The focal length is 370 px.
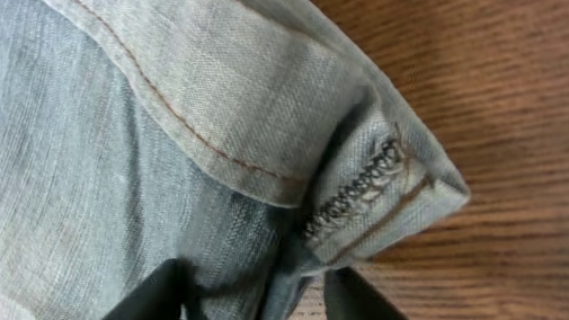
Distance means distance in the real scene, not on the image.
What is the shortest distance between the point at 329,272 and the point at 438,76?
5.4 centimetres

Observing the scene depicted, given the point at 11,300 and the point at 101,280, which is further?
the point at 11,300

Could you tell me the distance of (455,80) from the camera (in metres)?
0.09

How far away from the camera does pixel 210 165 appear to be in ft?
0.30

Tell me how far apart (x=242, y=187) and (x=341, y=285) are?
1.24 inches

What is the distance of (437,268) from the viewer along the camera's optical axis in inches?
3.88

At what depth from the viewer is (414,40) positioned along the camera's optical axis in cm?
8.7

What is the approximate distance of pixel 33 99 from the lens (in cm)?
13.0

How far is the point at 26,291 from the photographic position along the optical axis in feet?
0.50

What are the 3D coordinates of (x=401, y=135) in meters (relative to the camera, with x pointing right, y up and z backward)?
(0.026, 0.005, -0.082)

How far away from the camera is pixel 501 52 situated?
8.1cm

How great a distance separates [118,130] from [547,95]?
4.61 inches

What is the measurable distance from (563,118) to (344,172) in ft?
0.15

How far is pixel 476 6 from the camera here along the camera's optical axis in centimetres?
8.0

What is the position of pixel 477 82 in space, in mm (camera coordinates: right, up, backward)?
(43, 17, -84)

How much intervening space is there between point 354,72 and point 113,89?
0.258ft

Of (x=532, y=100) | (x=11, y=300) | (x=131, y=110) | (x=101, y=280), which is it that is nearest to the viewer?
(x=532, y=100)

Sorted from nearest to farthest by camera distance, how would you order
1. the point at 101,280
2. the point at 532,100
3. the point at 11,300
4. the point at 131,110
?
the point at 532,100
the point at 131,110
the point at 101,280
the point at 11,300

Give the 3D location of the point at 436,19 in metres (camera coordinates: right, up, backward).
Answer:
(0.035, 0.032, -0.084)

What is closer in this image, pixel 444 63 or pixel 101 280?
pixel 444 63

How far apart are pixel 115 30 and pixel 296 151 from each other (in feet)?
0.22

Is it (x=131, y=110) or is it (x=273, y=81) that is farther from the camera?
(x=131, y=110)

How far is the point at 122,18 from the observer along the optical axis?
0.332ft
